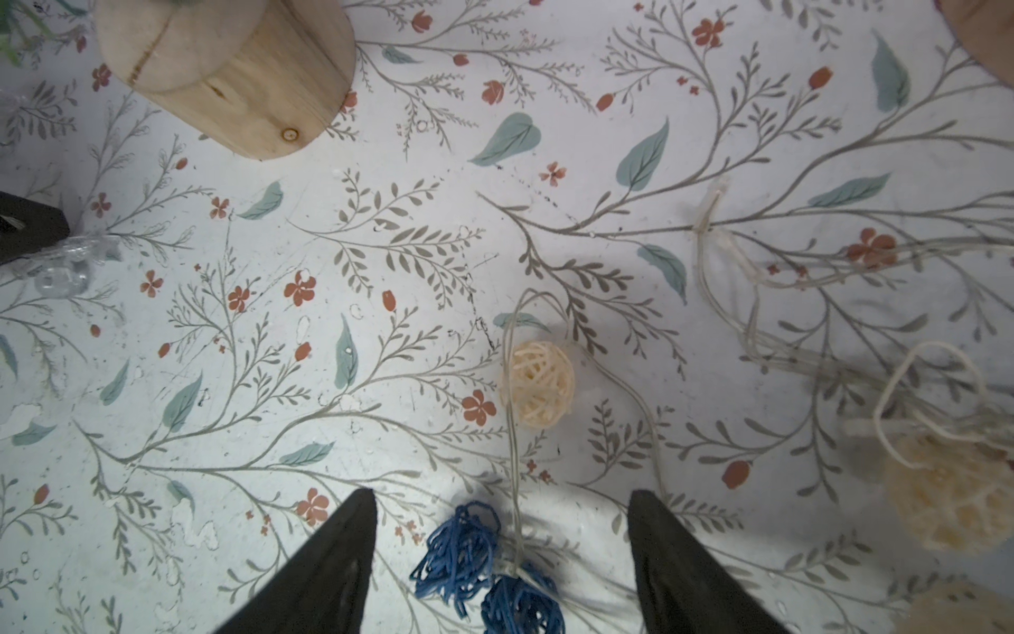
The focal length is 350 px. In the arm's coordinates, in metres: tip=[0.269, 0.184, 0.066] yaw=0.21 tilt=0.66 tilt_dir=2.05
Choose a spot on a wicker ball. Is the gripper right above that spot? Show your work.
Wicker ball: pixel (537, 384)
Spot straight below the gripper: (531, 463)
Error right in the image ≈ 0.004 m
Error up in the image ≈ 0.031 m
Image right, in the arm's axes = (cos(yaw), sin(yaw)) = (cos(0.21), sin(0.21)) = (0.978, 0.208)
Image up, in the arm's axes = (-sin(yaw), cos(yaw)) = (-0.208, 0.978)
Move = error right · image right + error up · image up = 0.004 · (0.978, 0.208) + 0.031 · (-0.208, 0.978) = (-0.003, 0.031) m
New position = tip + move = (0.269, 0.184) + (-0.003, 0.031) = (0.266, 0.215) m
Distance to move = √((-0.003)² + 0.031²) = 0.031 m
Lined up (within 0.02 m)? 0.031 ≥ 0.02, so no
